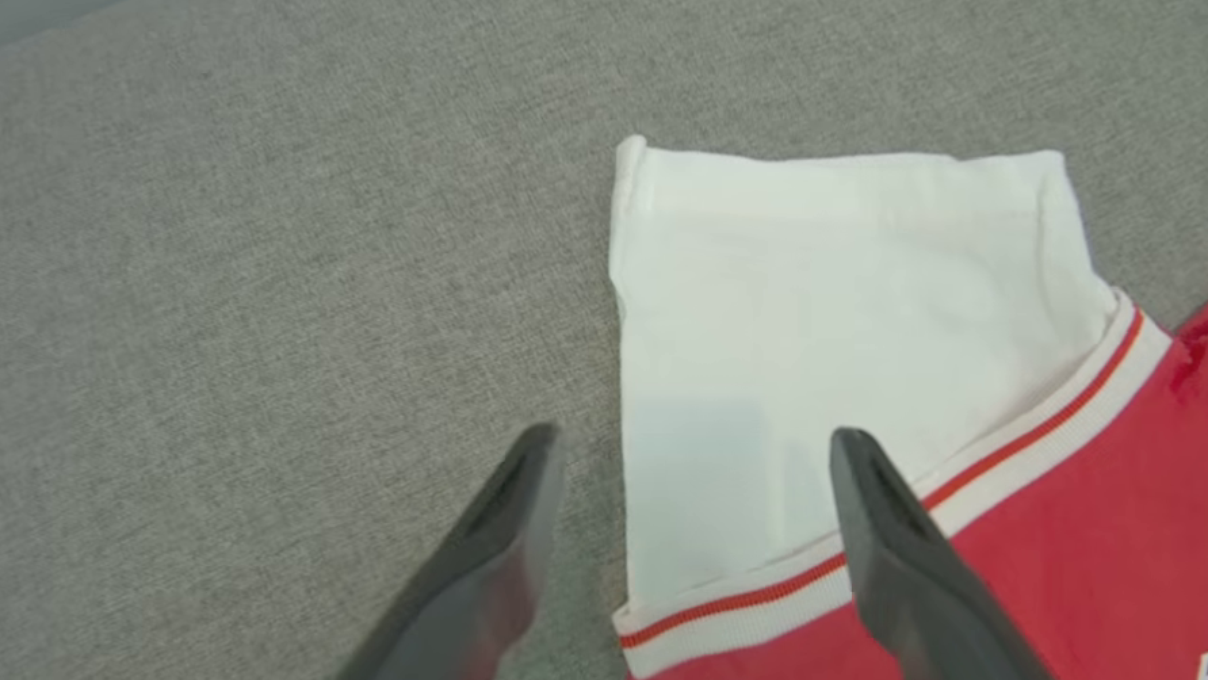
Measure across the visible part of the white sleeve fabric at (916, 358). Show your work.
Actual span ≈ 12.6 cm
Endpoints: (622, 374), (1094, 349)
Span in pixels = √((1094 − 622)² + (374 − 349)²) = 473 px
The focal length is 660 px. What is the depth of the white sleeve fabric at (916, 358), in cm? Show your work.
Distance from the camera = focal length × actual span ÷ span in pixels = 660 × 12.6 ÷ 473 = 17.6 cm
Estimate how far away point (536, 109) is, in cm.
18.3
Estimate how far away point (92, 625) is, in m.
0.15
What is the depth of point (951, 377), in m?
0.17
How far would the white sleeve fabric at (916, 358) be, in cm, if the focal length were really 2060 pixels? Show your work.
Distance from the camera = focal length × actual span ÷ span in pixels = 2060 × 12.6 ÷ 473 = 54.9 cm
